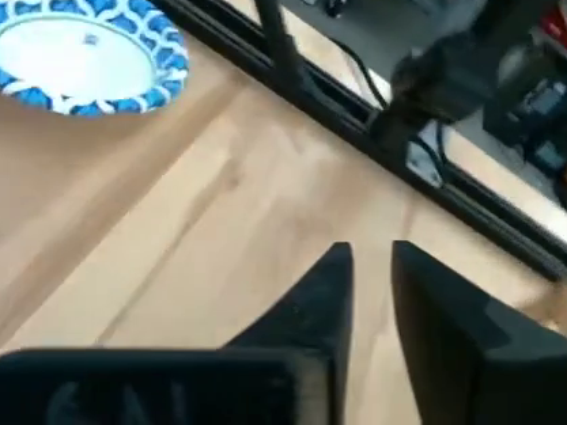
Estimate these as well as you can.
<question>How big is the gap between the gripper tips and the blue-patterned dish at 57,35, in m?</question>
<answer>0.424 m</answer>
